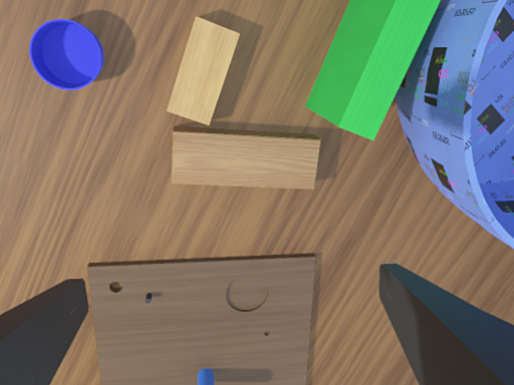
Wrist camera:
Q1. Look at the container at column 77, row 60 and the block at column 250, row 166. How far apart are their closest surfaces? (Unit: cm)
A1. 7.0 centimetres.

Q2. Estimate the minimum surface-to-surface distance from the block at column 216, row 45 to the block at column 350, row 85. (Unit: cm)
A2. 7.6 centimetres.

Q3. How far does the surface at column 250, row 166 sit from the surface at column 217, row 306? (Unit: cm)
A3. 15.0 centimetres.

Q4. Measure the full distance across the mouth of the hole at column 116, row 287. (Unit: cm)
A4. 1.2 centimetres.

